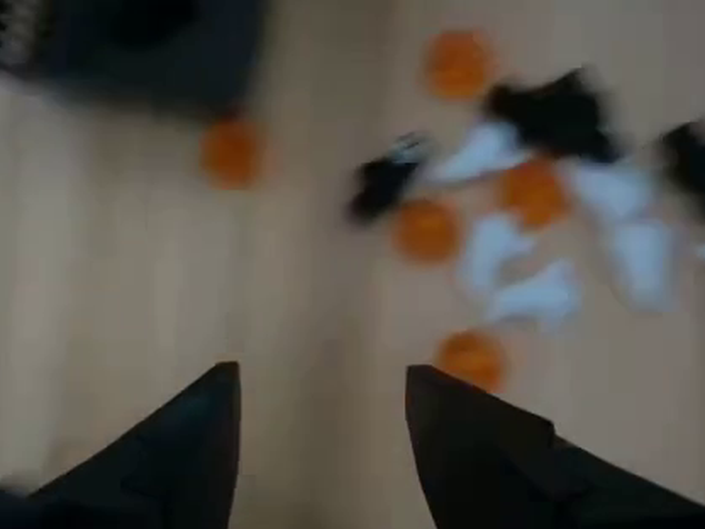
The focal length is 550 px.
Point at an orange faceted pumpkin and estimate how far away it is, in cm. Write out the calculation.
Location: (470, 353)
Endpoints: (443, 343), (505, 370)
Size in the image = √((505 - 443)² + (370 - 343)²) = 68 px
True size ≈ 2.3 cm
Distance = focal length · true size / size in the image = 550 · 2.3 / 68 = 18.6 cm
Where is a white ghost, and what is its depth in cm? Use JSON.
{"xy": [541, 299], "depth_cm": 18.6}
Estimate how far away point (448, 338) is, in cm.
19.3
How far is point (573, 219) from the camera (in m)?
0.192
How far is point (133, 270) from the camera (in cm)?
20.8
